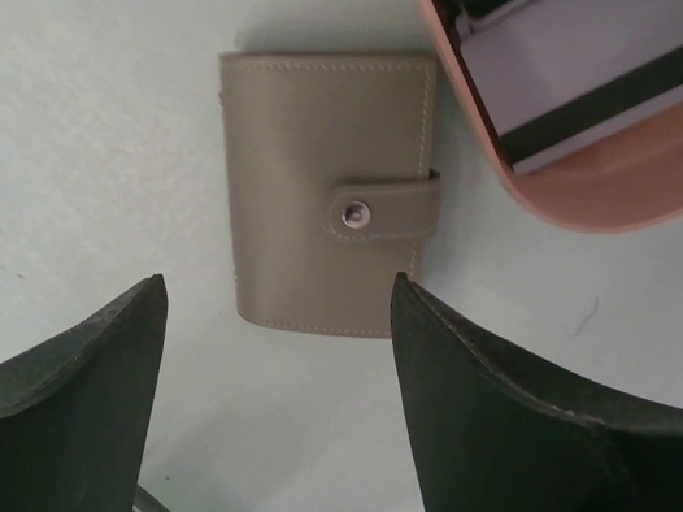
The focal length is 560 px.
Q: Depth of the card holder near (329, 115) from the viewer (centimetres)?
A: Around 19.0 centimetres.
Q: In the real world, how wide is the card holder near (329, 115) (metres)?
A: About 0.076 metres across.
